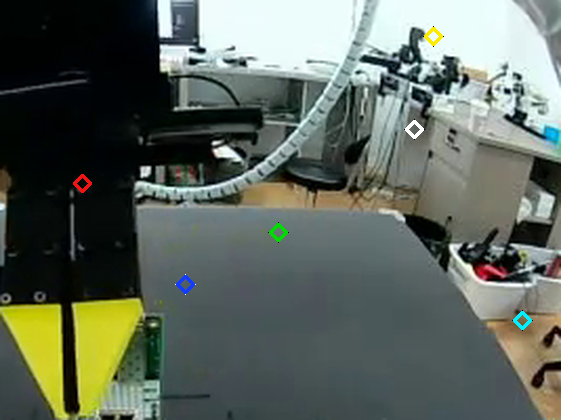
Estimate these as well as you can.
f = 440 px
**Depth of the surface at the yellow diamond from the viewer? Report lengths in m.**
3.01 metres

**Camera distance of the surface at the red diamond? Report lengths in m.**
0.14 metres

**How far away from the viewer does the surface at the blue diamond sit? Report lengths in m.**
0.49 metres

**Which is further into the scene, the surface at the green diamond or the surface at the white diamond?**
the surface at the white diamond

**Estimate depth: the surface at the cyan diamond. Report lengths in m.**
1.90 metres

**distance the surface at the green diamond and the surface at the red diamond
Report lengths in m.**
0.51 metres

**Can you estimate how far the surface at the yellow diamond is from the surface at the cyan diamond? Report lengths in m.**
2.07 metres

